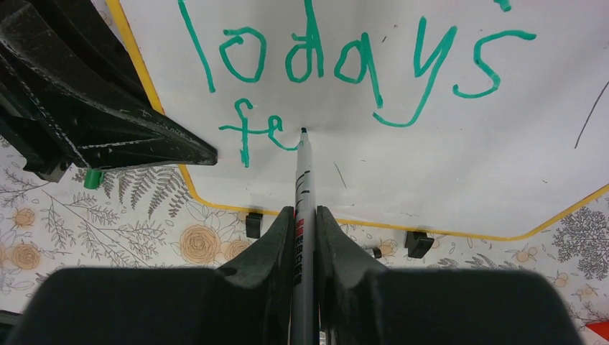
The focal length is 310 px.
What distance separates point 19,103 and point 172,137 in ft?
0.23

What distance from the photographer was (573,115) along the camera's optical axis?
15.9 cm

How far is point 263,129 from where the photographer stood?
19.0cm

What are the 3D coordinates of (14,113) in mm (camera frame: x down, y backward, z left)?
(-32, -155, 148)

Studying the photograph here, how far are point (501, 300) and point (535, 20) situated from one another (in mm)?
138

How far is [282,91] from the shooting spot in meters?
0.16

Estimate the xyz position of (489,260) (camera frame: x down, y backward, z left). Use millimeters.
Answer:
(84, -306, -180)

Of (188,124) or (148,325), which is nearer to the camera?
(148,325)

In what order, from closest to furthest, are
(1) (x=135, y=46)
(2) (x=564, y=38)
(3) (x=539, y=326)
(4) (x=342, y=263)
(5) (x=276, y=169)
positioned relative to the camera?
(3) (x=539, y=326) → (4) (x=342, y=263) → (2) (x=564, y=38) → (1) (x=135, y=46) → (5) (x=276, y=169)

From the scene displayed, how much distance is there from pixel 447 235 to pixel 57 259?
38.2 cm

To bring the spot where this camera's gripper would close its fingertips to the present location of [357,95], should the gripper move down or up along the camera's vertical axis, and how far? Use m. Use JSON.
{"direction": "up", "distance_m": 0.060}

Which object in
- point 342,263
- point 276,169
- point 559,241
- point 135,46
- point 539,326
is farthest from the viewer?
point 559,241

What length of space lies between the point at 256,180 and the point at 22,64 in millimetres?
144

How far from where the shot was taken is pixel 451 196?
232mm

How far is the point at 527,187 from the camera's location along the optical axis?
0.21 meters

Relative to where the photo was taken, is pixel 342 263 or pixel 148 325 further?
pixel 342 263

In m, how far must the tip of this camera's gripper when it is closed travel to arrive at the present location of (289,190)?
0.10

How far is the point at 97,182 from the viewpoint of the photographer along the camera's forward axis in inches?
11.58

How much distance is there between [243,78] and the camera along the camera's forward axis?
16.0 centimetres

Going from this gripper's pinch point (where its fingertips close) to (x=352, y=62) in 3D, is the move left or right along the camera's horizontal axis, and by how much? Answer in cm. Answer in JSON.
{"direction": "right", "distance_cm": 2.2}

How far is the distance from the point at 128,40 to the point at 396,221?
9.05 inches

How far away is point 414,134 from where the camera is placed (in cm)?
18.2

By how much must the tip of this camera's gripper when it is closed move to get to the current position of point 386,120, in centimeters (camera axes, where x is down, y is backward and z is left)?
(-5.0, -2.5, -4.5)

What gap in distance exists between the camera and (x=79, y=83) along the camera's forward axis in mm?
153

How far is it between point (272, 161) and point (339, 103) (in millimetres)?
70

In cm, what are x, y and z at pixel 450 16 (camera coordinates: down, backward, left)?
(-6.4, -12.5, -5.8)

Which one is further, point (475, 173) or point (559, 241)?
point (559, 241)
